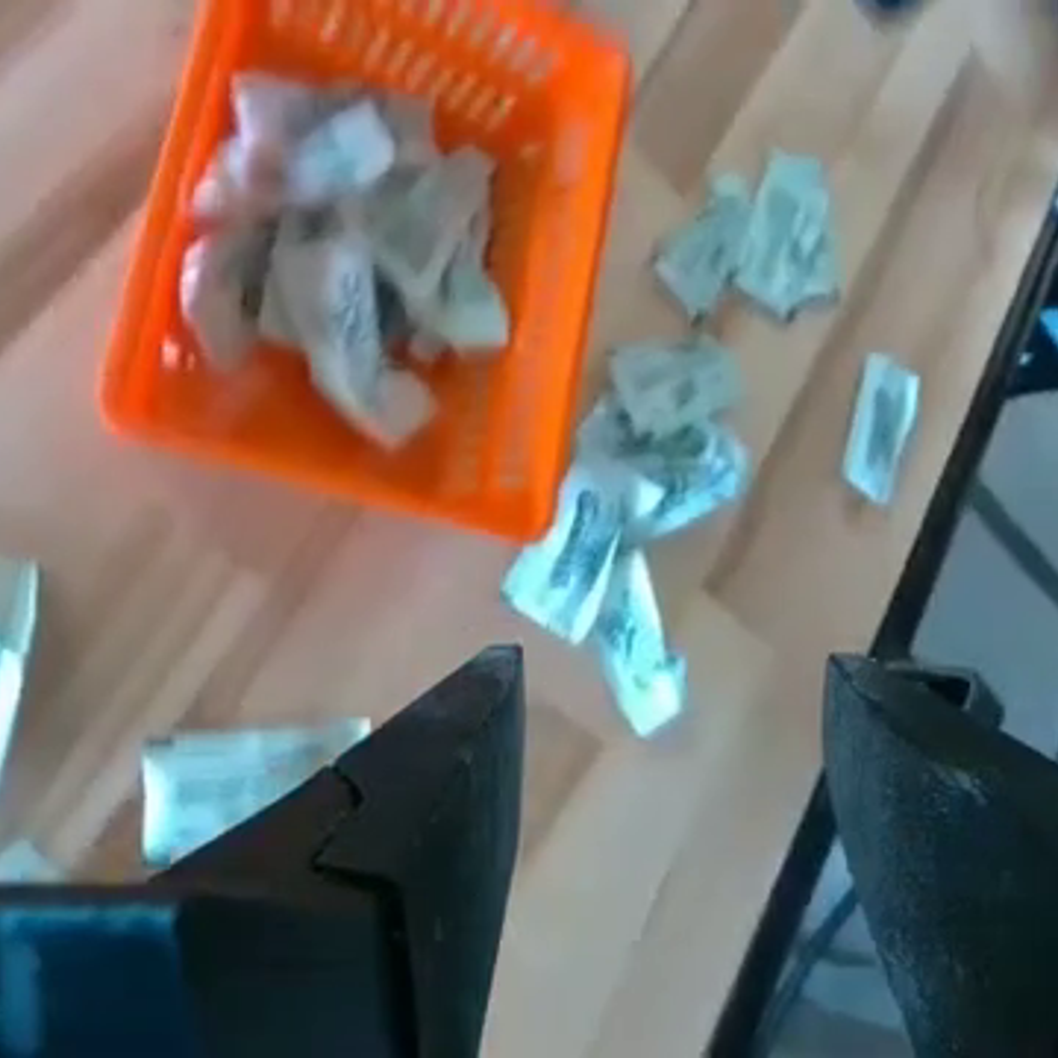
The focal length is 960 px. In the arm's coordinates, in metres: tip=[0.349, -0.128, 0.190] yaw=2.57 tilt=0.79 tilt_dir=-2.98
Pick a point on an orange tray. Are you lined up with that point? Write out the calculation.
Orange tray: at (518, 72)
Going straight down, the gripper lands at: (225, 688)
Gap right in the image ≈ 0.063 m
Gap up in the image ≈ 0.185 m
Image right, in the arm's axes = (cos(yaw), sin(yaw)) = (cos(2.57), sin(2.57)) = (-0.841, 0.541)
Image up, in the arm's axes = (-sin(yaw), cos(yaw)) = (-0.541, -0.841)
Move = gap right · image right + gap up · image up = 0.063 · (-0.841, 0.541) + 0.185 · (-0.541, -0.841) = (-0.153, -0.122) m
Target = tip + move = (0.349, -0.128) + (-0.153, -0.122) = (0.196, -0.250) m
Distance to move = √((-0.153)² + (-0.122)²) = 0.196 m
Lined up (within 0.02 m)? 0.196 ≥ 0.02, so no
